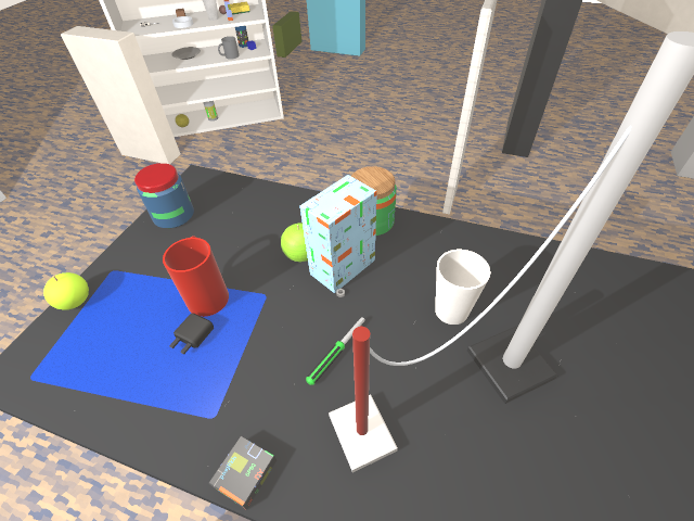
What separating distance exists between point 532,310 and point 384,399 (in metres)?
0.231

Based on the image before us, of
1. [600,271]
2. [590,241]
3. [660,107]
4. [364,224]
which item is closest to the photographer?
[660,107]

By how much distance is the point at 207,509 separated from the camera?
1.171 m

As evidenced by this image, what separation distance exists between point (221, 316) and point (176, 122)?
2183 millimetres

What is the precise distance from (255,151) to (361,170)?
69.09 inches

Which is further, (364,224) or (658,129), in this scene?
(364,224)

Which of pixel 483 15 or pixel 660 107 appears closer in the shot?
pixel 660 107

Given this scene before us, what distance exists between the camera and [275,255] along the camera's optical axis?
0.761 m

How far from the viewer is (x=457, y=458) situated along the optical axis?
1.707 feet

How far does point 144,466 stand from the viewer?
0.526m

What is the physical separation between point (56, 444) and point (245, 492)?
3.882ft

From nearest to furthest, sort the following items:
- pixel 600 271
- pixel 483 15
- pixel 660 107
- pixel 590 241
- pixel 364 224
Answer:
1. pixel 660 107
2. pixel 590 241
3. pixel 364 224
4. pixel 600 271
5. pixel 483 15

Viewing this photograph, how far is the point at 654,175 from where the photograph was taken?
210.3 cm

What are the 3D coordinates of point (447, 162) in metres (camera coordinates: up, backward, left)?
(0.529, -2.231, -0.541)

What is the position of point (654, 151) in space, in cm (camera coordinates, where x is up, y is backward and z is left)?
(59.0, -223.9, -166.4)

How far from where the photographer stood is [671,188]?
203.2 centimetres

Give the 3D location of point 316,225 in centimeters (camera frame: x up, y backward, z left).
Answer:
(5.2, -60.7, 4.5)

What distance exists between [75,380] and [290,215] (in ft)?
1.477

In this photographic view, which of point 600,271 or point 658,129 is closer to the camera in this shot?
point 658,129

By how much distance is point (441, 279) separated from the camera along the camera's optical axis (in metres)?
0.581

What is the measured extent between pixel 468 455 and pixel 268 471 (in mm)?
252

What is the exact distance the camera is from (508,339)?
2.014 ft

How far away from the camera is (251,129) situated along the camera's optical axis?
8.243 ft
